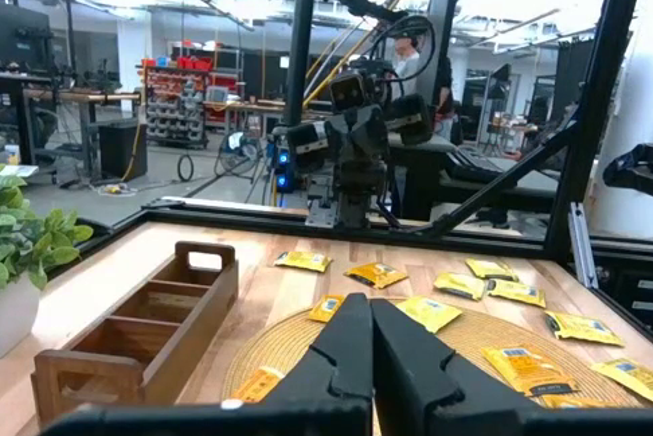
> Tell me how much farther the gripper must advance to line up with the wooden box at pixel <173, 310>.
The wooden box at pixel <173, 310> is 29.9 centimetres ahead.
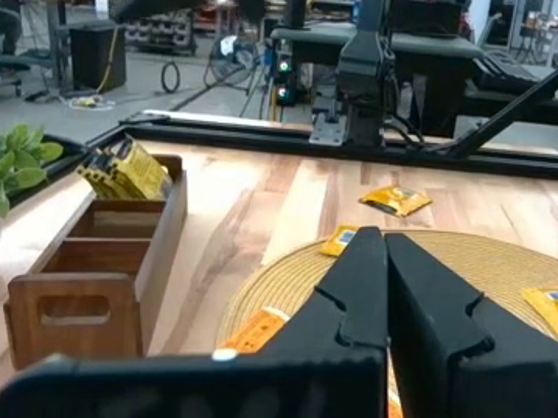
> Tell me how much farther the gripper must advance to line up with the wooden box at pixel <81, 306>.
The wooden box at pixel <81, 306> is 17.2 centimetres ahead.
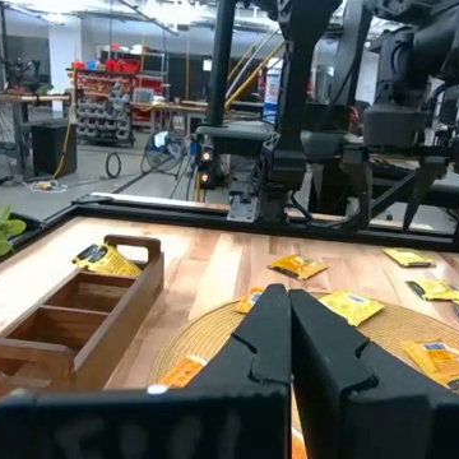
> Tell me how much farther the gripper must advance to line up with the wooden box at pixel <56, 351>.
The wooden box at pixel <56, 351> is 15.3 centimetres ahead.
